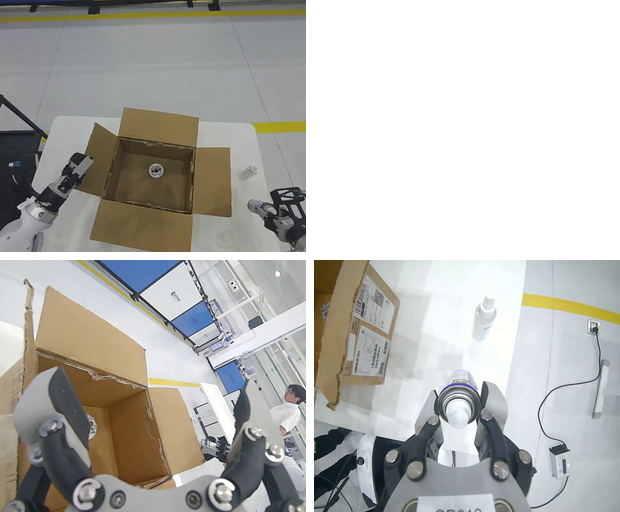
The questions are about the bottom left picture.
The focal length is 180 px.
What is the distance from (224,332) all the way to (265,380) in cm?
294.1

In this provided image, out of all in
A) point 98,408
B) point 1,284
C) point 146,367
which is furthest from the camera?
point 146,367

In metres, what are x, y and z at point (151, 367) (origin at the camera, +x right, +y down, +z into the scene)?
(-0.009, -0.253, 2.552)

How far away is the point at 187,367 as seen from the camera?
4.26 meters

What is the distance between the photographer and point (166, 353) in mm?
3313

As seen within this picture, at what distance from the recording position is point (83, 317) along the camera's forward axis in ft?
1.16

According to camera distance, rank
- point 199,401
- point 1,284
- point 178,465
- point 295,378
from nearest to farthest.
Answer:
point 178,465
point 1,284
point 199,401
point 295,378

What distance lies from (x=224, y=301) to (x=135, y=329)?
189.62 inches

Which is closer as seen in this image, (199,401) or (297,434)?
(199,401)

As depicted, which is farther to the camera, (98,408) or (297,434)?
(297,434)

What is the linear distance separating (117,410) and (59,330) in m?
0.29

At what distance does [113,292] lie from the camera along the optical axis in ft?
8.18

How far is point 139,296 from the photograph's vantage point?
3048 mm

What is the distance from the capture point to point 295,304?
552.4cm

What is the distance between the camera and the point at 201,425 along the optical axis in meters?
3.16

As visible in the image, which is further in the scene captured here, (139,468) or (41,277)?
(41,277)

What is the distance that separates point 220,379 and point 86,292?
581.9cm

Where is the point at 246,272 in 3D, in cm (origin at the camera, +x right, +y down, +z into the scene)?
(333.3, -407.1, 600.5)

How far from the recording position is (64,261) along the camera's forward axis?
1.78 metres

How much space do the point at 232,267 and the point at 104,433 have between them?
7.43 m

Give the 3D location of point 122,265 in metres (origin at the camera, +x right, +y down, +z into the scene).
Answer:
(-0.428, -1.700, 2.396)

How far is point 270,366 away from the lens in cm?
673.2

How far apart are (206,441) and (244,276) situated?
24.539 feet
